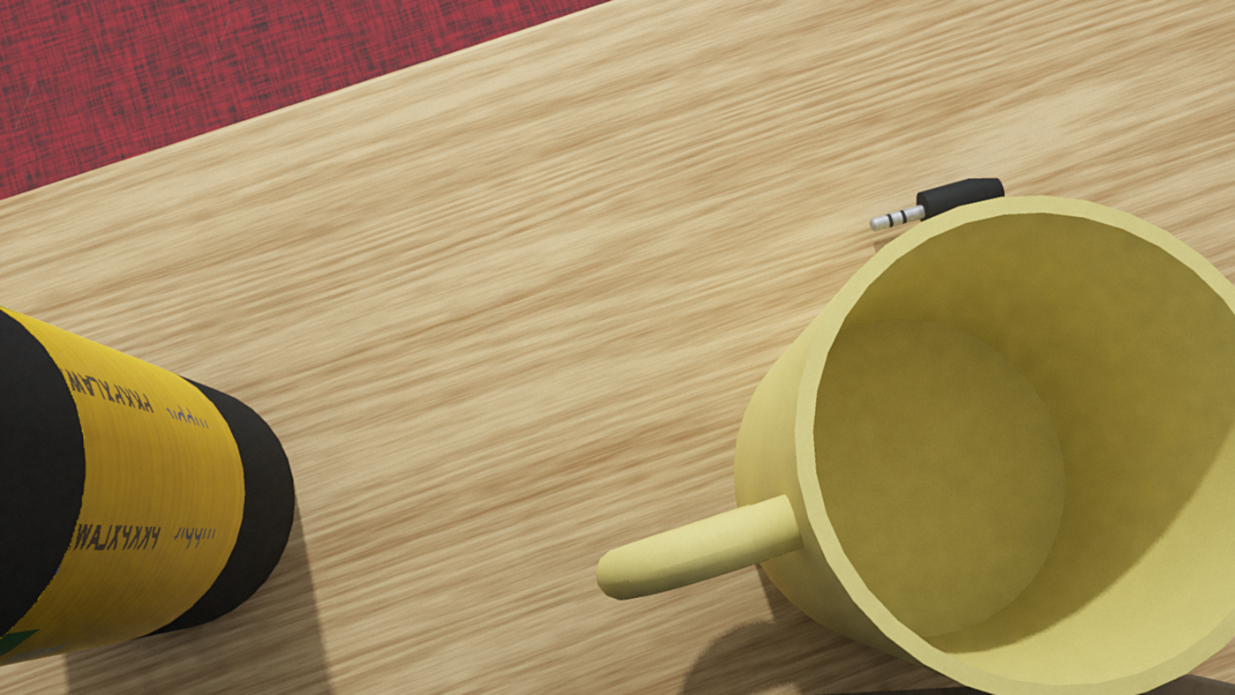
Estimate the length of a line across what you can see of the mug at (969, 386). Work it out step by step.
Real size: about 8.0 cm
Edges: (901, 659), (1017, 197)
Apparent size = sqrt((1017 - 901)^2 + (659 - 197)^2) = 476 px
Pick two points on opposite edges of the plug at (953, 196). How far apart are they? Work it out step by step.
Real size: about 3.4 cm
Edges: (870, 222), (1001, 182)
Apparent size = sqrt((1001 - 870)^2 + (222 - 182)^2) = 137 px
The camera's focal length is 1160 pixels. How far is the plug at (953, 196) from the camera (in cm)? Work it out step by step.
Distance from the camera = focal length * real size / apparent size = 1160 * 3.4 / 137 = 28.8 cm
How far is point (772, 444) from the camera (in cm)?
21.7
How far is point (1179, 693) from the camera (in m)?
0.250
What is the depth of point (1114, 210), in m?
0.197
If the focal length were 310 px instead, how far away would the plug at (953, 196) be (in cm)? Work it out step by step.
Distance from the camera = focal length * real size / apparent size = 310 * 3.4 / 137 = 7.7 cm
